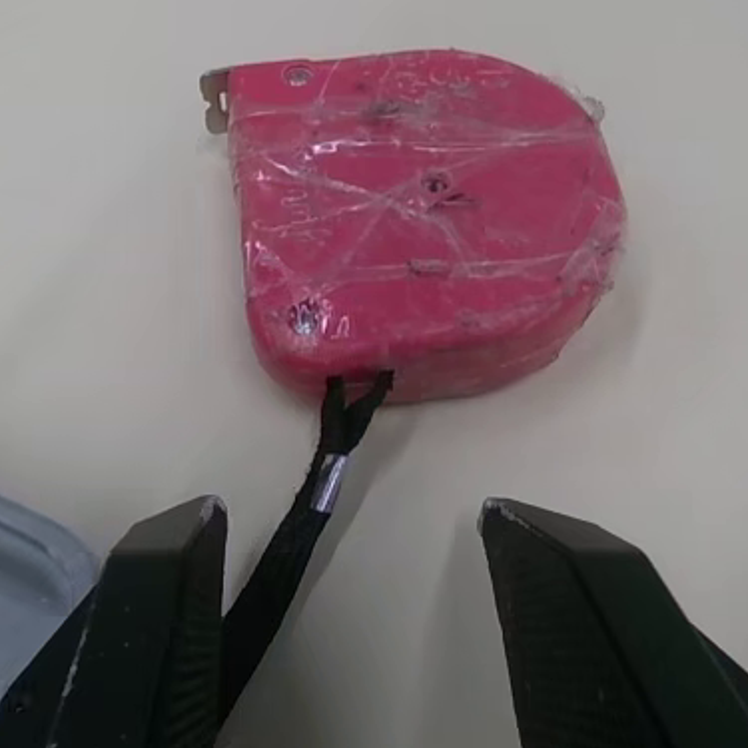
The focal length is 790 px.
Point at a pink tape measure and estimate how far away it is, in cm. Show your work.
Location: (425, 218)
Edge pixels: (241, 243), (622, 202)
Size in pixels = sqrt((622 - 241)^2 + (243 - 202)^2) = 383 px
Real size ≈ 5.6 cm
Depth = focal length * real size / size in pixels = 790 * 5.6 / 383 = 11.6 cm
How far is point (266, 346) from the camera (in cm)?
10.9
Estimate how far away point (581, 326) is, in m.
0.118
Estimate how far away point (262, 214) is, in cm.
11.8
